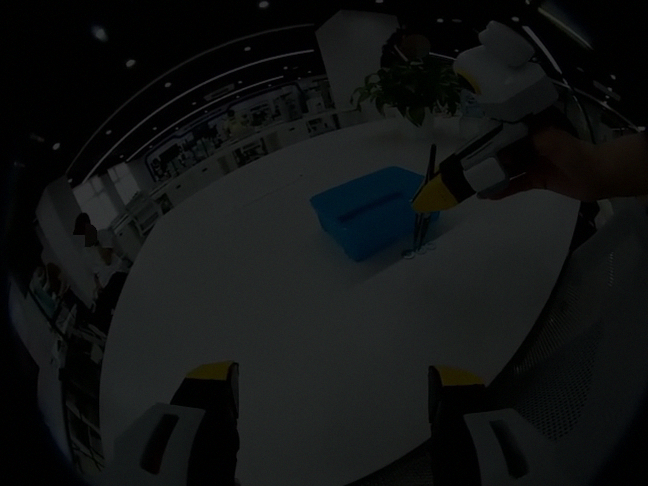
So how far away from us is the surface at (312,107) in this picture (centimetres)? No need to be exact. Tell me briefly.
264 cm or so.
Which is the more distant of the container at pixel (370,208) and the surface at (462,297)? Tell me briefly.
The container at pixel (370,208) is further.
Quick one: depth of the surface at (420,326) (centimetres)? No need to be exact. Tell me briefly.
It's 19 cm away.
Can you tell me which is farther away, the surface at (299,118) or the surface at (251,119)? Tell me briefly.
That would be the surface at (251,119).
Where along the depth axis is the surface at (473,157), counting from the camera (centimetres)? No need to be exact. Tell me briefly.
Estimated at 12 cm.
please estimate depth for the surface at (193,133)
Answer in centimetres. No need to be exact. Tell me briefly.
Somewhere near 347 cm.
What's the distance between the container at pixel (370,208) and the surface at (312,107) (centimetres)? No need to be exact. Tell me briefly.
About 326 cm apart.
